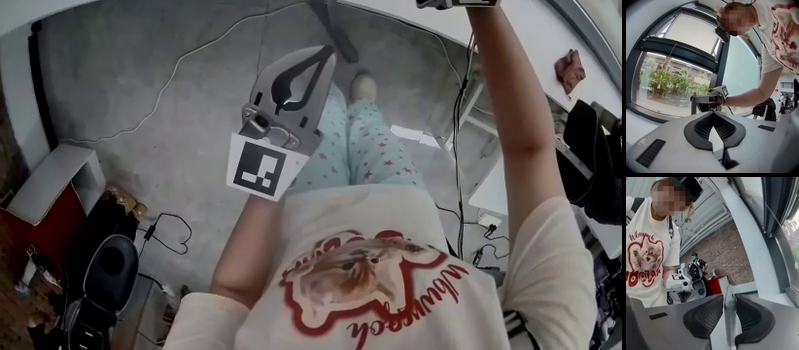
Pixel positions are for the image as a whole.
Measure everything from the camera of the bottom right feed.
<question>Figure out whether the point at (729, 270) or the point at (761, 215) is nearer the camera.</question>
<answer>point at (761, 215)</answer>
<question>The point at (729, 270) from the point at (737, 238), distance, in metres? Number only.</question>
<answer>1.10</answer>
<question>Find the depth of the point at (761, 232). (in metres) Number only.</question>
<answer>0.58</answer>
